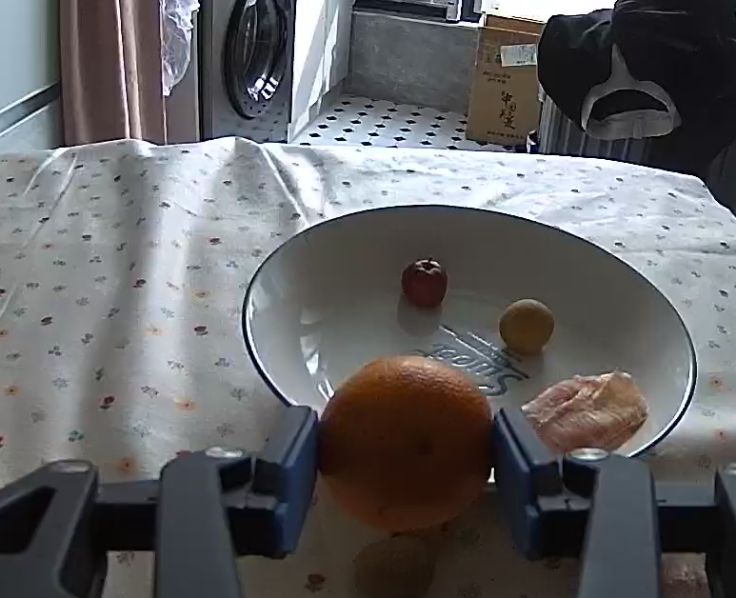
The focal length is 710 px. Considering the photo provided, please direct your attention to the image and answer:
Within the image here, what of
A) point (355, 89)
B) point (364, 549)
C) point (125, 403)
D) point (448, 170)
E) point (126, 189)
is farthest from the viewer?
point (355, 89)

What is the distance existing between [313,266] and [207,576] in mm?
293

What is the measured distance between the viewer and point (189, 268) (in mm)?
402

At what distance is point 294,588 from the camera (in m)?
0.24

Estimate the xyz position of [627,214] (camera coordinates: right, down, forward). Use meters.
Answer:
(0.195, -0.062, 0.504)

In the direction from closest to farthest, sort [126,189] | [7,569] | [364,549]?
[7,569] → [364,549] → [126,189]

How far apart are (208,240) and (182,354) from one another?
10.9 cm

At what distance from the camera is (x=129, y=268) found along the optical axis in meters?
0.39

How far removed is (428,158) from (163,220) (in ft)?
0.77

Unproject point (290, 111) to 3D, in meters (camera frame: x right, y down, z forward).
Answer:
(-0.260, -0.617, 2.286)

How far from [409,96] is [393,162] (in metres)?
2.43

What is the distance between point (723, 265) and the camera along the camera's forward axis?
1.474 feet

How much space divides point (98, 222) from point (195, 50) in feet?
4.30

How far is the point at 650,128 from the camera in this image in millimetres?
1171

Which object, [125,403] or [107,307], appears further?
[107,307]

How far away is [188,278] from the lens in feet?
1.29

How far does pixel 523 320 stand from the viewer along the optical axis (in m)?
0.34

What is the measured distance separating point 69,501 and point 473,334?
293 mm

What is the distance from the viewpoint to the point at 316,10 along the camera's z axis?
2.34 meters

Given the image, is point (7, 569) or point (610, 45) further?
point (610, 45)

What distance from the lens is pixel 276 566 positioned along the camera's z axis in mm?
246

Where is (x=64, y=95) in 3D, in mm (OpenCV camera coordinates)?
(-553, -358, 1160)

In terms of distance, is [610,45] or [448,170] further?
[610,45]
